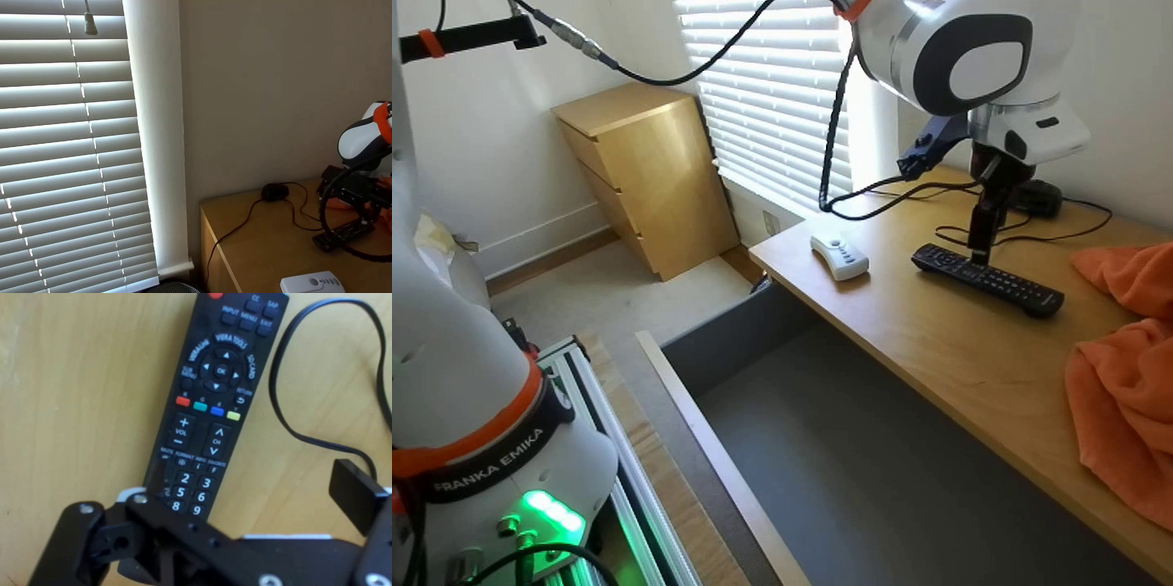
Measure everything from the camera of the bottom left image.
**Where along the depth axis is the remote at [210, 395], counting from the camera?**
around 7 in

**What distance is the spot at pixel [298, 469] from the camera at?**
around 9 in

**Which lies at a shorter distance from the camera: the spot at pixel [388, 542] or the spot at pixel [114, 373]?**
the spot at pixel [388, 542]

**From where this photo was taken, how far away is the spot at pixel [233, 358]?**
around 7 in

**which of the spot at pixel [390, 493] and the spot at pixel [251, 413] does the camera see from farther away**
the spot at pixel [251, 413]

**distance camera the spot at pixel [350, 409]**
around 8 in

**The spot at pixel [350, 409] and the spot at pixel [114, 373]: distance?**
around 7 in

